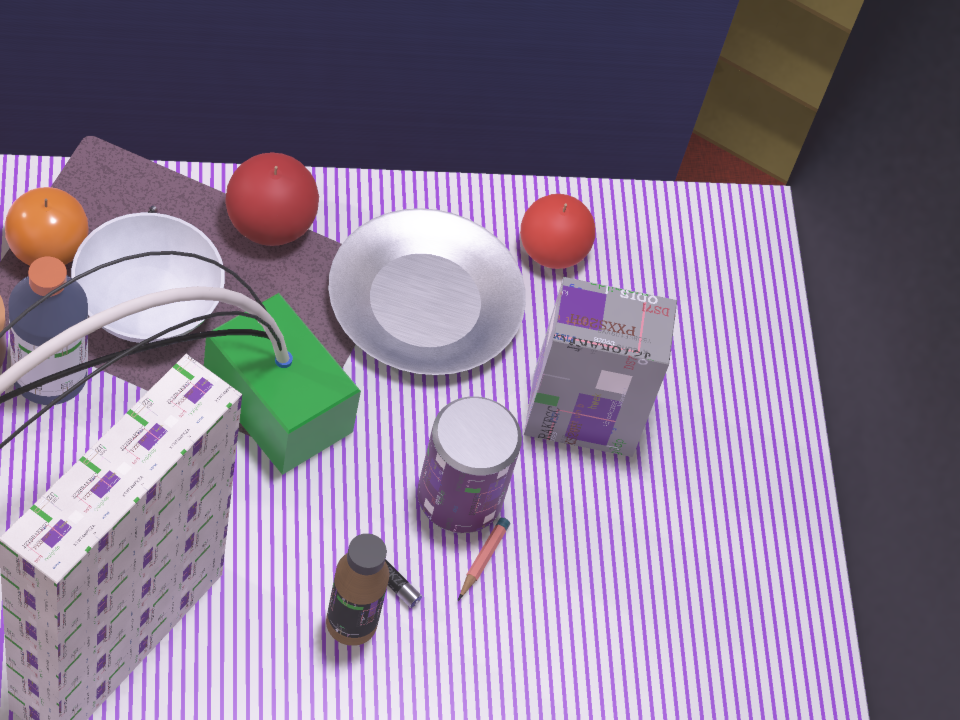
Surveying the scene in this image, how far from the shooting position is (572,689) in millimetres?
1966

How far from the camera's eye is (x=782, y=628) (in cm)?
202.3

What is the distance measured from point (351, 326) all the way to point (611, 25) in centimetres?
61.4

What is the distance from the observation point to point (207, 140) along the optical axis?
8.820 ft

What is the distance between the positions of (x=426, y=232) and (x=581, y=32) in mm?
482

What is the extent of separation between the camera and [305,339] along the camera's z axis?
2020mm

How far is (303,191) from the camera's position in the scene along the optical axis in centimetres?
210.6

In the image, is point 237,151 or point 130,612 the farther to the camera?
point 237,151

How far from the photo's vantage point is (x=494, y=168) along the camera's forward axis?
2.763m

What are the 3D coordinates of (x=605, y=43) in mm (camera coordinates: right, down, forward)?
(135, -341, 2579)

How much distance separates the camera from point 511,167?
9.065 ft

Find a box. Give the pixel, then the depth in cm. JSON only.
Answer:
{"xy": [600, 366], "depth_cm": 197.7}

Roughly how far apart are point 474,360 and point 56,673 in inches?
20.14

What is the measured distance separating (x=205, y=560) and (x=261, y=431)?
0.505 ft

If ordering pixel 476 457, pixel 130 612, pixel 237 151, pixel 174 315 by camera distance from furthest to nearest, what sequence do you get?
1. pixel 237 151
2. pixel 174 315
3. pixel 476 457
4. pixel 130 612

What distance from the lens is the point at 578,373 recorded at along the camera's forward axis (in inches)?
78.39

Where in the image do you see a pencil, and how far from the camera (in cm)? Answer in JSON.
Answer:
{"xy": [485, 554], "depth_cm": 200.9}

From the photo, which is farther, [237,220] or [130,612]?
[237,220]

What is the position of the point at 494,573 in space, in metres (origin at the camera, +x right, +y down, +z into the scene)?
(0.012, 0.179, 2.012)
